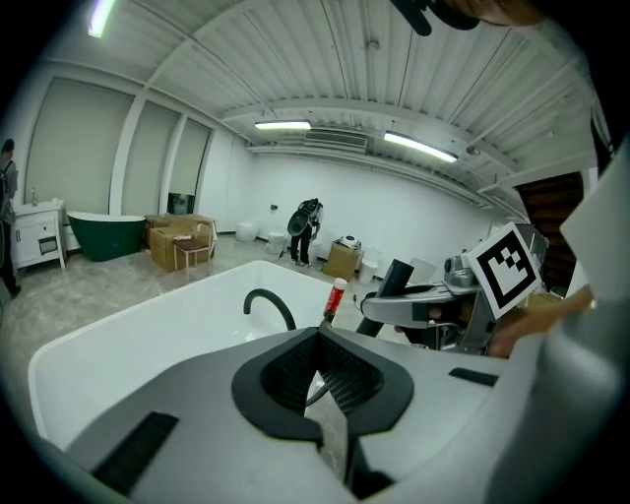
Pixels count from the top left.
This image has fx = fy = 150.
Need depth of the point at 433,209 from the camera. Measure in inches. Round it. 113 in
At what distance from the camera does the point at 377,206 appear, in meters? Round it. 3.23 m
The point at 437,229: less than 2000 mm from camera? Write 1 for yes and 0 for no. 0
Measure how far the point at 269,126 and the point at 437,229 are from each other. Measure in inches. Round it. 169 in
